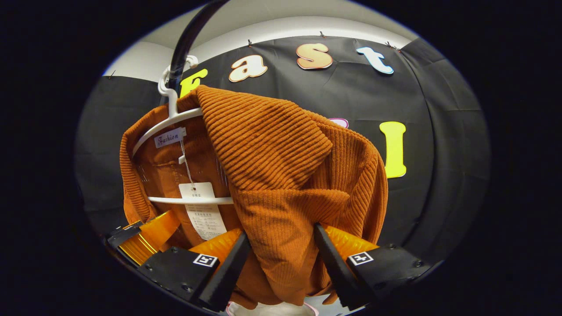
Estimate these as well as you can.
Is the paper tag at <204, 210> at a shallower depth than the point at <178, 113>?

nope

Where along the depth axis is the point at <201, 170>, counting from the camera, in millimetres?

~118 mm

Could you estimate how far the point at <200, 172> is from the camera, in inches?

~4.7 in

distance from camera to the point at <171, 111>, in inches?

~3.7 in

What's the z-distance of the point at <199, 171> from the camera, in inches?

~4.7 in

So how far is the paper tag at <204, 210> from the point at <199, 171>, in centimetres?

~5.2 cm

